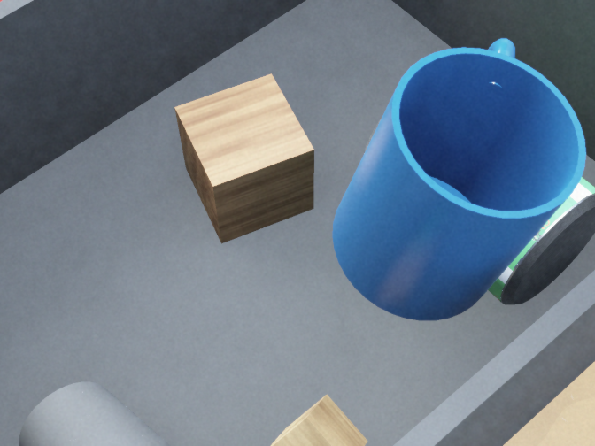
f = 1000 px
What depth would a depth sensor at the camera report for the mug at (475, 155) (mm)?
Roughly 458mm.
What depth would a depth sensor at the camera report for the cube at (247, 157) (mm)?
Roughly 512mm.
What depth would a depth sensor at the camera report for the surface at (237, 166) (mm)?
Roughly 509mm.
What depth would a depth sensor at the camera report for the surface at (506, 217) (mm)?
Roughly 368mm.
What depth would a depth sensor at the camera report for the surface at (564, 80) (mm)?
Roughly 556mm.
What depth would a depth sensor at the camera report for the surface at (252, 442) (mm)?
Roughly 489mm.
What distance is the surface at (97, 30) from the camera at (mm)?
Roughly 534mm.
